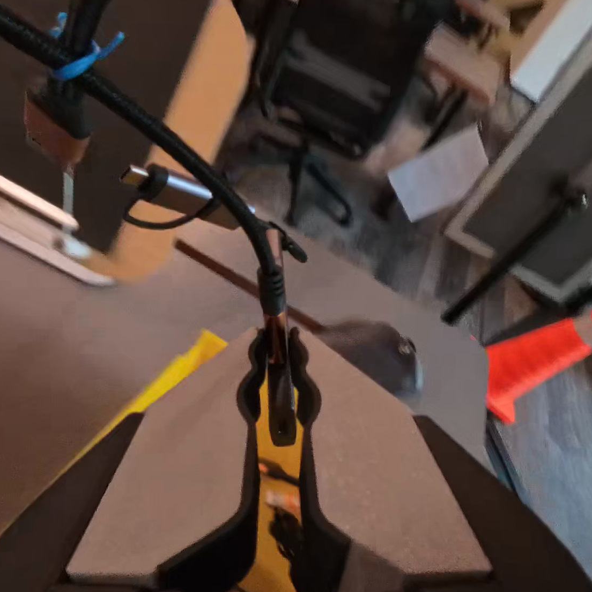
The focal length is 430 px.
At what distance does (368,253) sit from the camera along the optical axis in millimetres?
2207

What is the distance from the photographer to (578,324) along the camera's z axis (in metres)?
1.577

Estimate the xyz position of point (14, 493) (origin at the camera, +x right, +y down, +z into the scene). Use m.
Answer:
(-0.215, 0.151, 0.298)

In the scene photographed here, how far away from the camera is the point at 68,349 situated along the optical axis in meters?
0.400

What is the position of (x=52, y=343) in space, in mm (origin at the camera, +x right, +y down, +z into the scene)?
(-231, 49, 397)

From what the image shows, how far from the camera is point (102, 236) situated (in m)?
0.382

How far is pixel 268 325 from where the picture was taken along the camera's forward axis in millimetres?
134

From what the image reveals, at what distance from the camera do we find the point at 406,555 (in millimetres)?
61

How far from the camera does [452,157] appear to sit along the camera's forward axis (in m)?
2.261

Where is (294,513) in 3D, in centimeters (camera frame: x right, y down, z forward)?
(-0.2, 18.7, 33.8)

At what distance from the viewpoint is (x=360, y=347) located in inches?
21.58

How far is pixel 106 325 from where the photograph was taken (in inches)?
17.18
